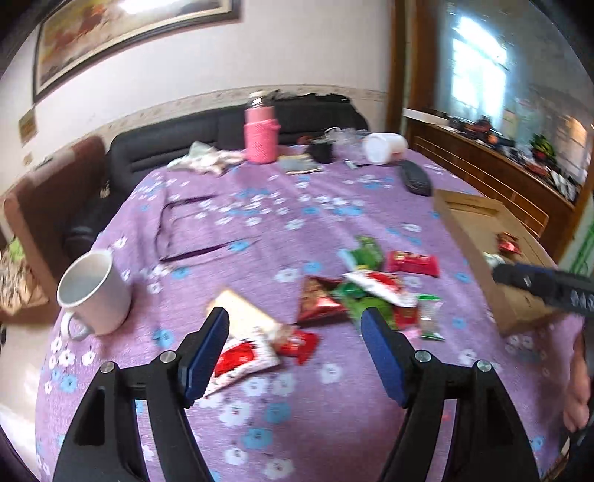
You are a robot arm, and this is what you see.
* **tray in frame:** True
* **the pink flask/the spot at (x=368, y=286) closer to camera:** The spot at (x=368, y=286)
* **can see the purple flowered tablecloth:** True
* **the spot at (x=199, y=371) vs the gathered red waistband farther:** Can't see any gathered red waistband
